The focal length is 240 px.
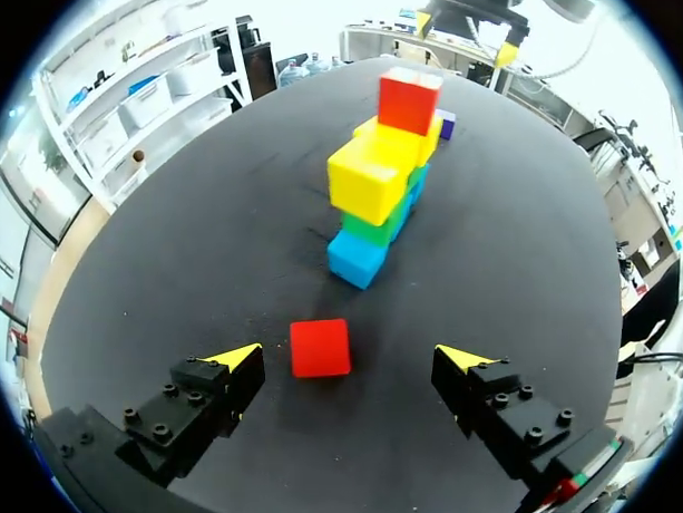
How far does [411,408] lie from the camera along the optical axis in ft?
0.40

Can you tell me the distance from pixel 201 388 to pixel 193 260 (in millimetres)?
152

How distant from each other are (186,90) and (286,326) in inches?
60.37

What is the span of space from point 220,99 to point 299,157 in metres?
1.62

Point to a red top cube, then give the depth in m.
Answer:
(409,100), 0.098 m

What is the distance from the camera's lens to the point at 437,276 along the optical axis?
16.9cm

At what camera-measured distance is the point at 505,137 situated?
0.938 ft

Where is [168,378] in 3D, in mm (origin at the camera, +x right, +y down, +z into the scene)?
(-136, 94, 127)

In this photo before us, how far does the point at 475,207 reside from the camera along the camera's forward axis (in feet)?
0.67

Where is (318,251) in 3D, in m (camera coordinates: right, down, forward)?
(-0.018, -0.004, 0.181)

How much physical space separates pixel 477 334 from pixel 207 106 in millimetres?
1860

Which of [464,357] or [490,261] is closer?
[464,357]

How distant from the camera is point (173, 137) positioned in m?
1.25

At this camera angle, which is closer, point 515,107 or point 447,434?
point 447,434

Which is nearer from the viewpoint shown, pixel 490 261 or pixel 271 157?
pixel 490 261

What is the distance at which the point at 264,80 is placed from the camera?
1458mm

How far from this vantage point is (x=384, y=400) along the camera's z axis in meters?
0.13

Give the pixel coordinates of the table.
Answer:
(193,224)

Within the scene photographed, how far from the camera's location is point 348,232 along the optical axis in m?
0.15
